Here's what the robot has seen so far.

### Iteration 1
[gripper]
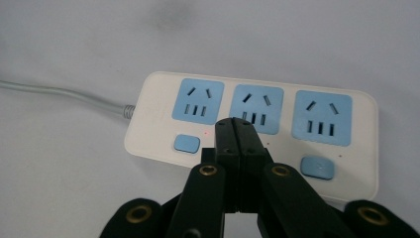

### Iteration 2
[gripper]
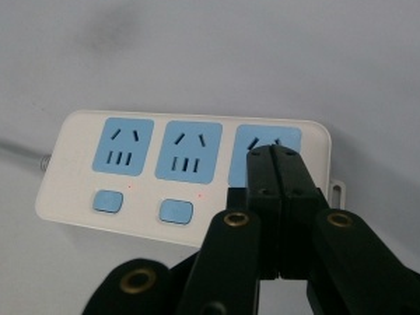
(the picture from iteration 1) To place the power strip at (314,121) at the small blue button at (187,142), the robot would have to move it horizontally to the left in the image.
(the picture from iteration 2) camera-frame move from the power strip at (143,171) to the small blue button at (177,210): 2.1 centimetres to the right, 1.9 centimetres down and 1.2 centimetres back
